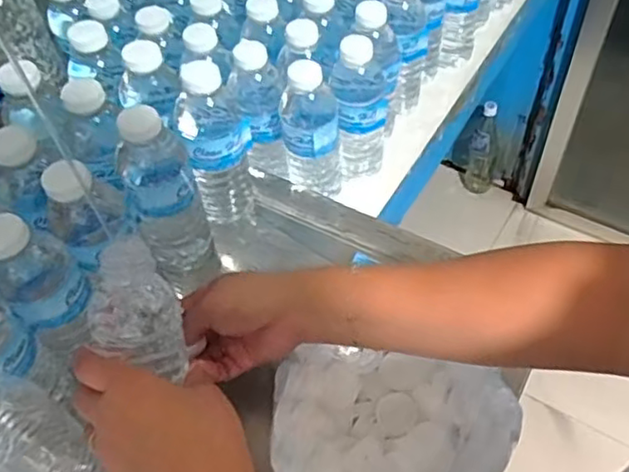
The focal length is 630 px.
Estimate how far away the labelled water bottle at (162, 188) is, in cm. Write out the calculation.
Edge pixels: (133, 106), (191, 292)
Real size ≈ 16.9 cm
Size in the image = √((191 − 133)² + (292 − 106)²) = 195 px
Distance from the camera = focal length × real size / size in the image = 630 × 16.9 / 195 = 54.6 cm
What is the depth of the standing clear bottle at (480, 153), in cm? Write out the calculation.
Edge pixels: (493, 101), (474, 193)
Real size ≈ 24.9 cm
Size in the image = √((493 − 474)² + (193 − 101)²) = 94 px
Distance from the camera = focal length × real size / size in the image = 630 × 24.9 / 94 = 166.9 cm
